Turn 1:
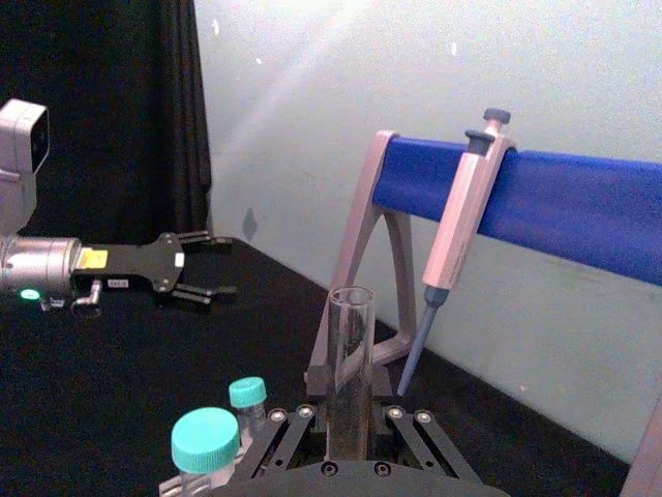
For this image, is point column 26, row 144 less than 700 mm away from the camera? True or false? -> true
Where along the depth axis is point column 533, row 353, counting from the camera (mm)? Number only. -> 427
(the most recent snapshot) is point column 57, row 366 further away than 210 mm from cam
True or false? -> true
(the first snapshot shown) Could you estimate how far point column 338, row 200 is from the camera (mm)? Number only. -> 645
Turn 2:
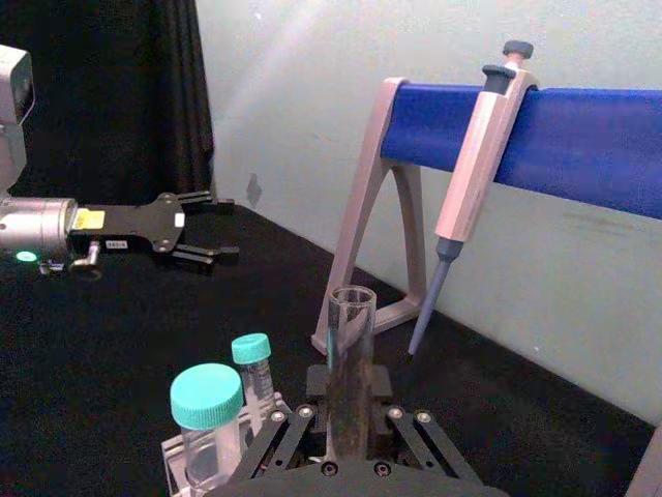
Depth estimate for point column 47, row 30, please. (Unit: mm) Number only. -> 790
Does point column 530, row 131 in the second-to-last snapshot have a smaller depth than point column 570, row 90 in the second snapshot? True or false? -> false
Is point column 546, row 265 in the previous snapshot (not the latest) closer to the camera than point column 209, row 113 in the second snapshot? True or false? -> true
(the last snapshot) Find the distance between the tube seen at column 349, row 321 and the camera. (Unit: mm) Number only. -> 134
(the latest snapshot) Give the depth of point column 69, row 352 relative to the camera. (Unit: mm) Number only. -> 421
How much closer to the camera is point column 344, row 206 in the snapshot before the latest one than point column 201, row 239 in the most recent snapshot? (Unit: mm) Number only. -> 102
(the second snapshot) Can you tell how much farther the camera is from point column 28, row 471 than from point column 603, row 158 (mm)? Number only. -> 50
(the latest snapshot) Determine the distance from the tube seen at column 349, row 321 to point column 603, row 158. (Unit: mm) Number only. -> 204
